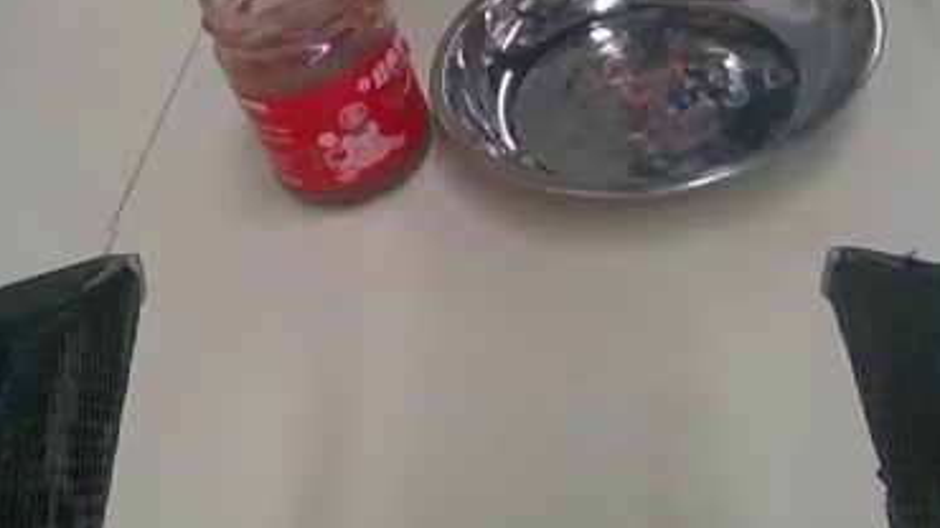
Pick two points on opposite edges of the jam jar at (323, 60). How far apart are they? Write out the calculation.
Physical span ≈ 5.3 cm
Edges: (238, 97), (397, 30)
Apparent span = √((397 − 238)² + (97 − 30)²) = 173 px
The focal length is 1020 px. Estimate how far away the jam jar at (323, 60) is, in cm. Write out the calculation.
Depth = focal length × physical span ÷ apparent span = 1020 × 5.3 ÷ 173 = 31.2 cm
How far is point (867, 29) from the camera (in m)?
0.295
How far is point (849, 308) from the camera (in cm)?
10.1
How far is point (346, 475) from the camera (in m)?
0.268
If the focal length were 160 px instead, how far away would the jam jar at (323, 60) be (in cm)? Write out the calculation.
Depth = focal length × physical span ÷ apparent span = 160 × 5.3 ÷ 173 = 4.9 cm
